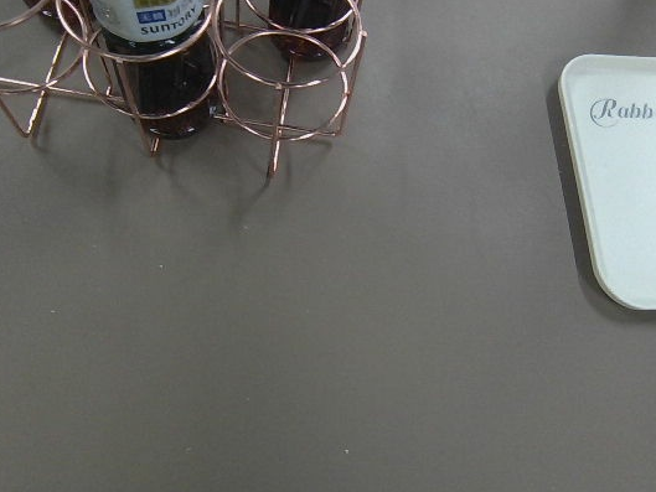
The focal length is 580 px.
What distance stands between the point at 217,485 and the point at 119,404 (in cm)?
8.0

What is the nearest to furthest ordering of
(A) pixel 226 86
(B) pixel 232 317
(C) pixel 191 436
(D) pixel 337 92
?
(C) pixel 191 436, (B) pixel 232 317, (A) pixel 226 86, (D) pixel 337 92

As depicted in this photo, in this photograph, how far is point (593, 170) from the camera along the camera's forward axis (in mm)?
463

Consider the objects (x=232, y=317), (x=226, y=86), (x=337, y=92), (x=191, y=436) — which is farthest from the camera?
(x=337, y=92)

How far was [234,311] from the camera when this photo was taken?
15.41 inches

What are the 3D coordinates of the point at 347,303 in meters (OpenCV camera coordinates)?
(0.014, 0.040, 0.403)

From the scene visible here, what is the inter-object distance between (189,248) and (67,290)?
8.3 cm

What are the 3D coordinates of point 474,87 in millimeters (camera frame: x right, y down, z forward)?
(120, -130, 477)

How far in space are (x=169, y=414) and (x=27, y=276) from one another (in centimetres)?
13.2

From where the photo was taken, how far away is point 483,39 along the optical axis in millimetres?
494

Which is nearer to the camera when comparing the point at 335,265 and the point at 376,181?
the point at 335,265

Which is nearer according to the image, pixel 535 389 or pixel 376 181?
pixel 535 389

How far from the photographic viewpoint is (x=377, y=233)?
1.389 feet

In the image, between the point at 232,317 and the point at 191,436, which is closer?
the point at 191,436

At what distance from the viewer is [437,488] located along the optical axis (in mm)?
369

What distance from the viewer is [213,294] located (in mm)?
394

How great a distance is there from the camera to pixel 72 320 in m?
0.376

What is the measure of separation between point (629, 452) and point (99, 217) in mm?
400

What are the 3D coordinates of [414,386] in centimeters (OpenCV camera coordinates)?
(5.9, 9.5, 39.0)

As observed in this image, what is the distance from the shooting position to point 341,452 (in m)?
0.370

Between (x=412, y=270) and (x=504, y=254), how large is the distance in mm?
72

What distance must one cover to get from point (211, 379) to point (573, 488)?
251 mm

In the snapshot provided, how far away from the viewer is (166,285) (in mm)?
391
